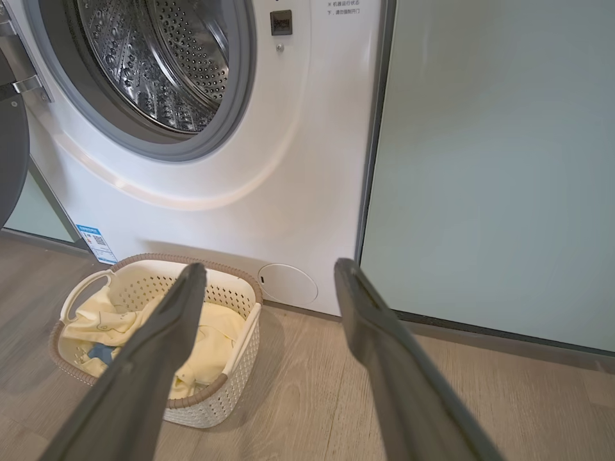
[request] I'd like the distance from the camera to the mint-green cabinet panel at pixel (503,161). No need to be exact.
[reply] 0.34 meters
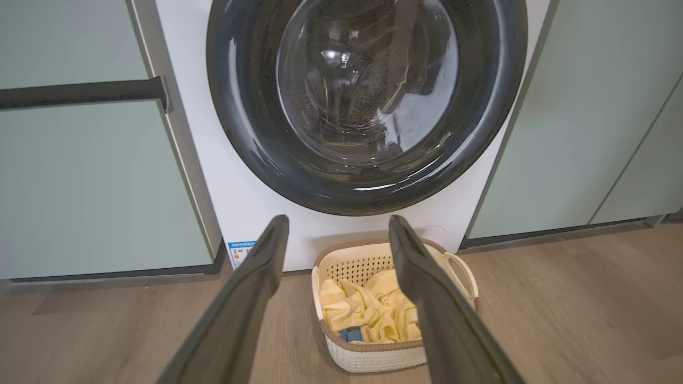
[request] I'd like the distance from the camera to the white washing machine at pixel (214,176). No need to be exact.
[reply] 0.49 meters
